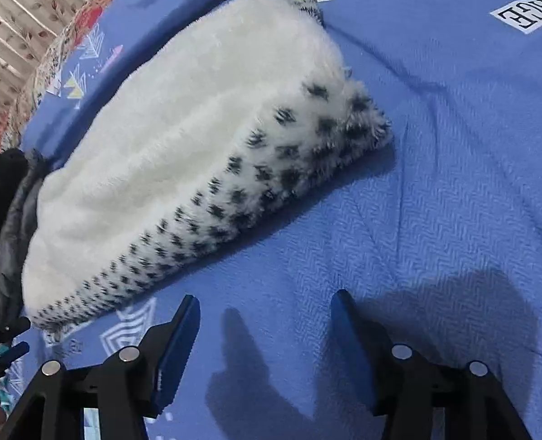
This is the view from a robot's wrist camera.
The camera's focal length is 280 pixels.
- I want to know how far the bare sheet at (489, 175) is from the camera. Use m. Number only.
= 0.095
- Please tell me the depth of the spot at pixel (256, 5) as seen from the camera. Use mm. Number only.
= 164
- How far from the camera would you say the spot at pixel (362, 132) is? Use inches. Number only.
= 4.1
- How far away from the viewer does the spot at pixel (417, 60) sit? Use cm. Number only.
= 13.6
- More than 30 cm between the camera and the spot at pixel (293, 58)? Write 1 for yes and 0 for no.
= 0
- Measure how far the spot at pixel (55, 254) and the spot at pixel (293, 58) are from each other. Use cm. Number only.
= 28.7
